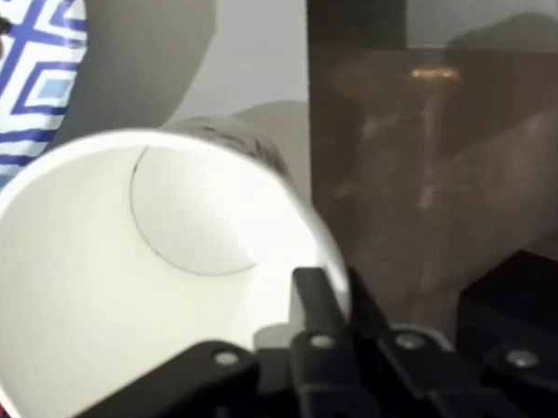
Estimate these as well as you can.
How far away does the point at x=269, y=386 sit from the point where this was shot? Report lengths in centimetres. 12.2
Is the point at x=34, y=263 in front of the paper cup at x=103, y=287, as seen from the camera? yes
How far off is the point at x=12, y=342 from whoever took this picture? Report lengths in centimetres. 16.3
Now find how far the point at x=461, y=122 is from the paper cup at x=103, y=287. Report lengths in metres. 2.194
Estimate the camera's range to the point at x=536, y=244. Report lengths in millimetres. 2966
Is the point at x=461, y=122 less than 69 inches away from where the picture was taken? no
